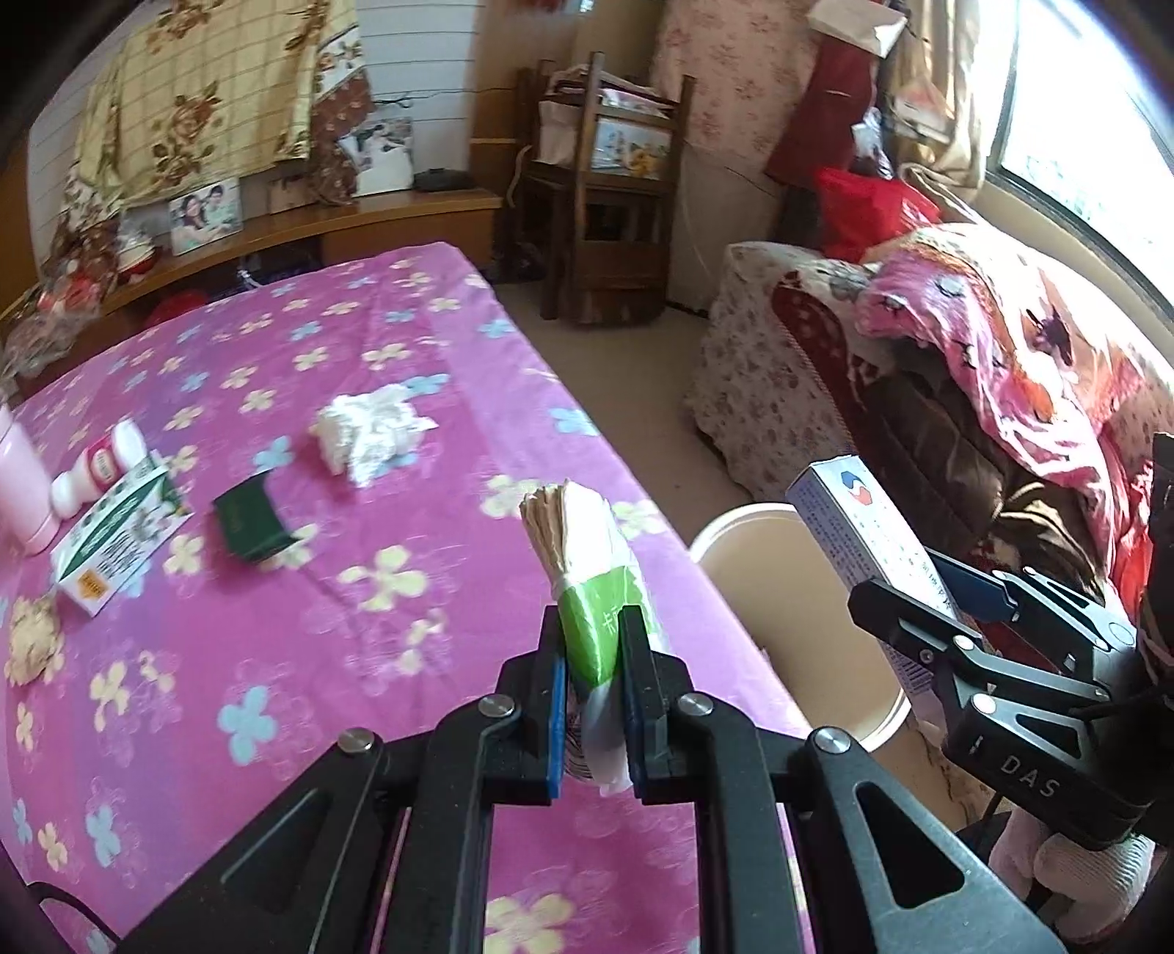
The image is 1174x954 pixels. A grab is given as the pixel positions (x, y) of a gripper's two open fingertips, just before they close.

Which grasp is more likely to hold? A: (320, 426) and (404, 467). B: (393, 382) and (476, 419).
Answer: A

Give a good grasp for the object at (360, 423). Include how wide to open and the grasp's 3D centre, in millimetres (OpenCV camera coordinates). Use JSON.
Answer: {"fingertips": [[324, 469], [418, 403]], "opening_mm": 90, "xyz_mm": [-150, -50, 291]}

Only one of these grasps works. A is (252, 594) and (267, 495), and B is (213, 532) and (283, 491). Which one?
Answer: B

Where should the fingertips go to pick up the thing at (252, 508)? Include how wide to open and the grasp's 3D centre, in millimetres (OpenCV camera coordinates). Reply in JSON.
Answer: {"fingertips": [[216, 555], [292, 504]], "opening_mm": 63, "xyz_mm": [-207, 16, 226]}

